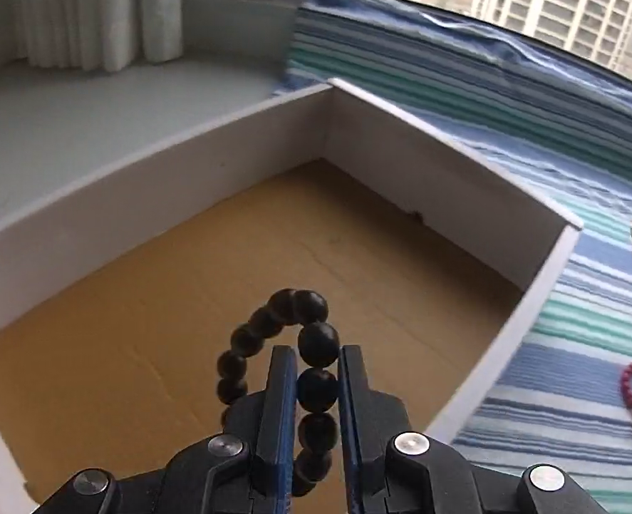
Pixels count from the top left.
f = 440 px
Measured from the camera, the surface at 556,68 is 0.574 m away.
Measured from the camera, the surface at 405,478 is 0.073 m away.
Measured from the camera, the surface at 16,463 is 0.221 m away.
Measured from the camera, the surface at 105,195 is 0.307 m away.
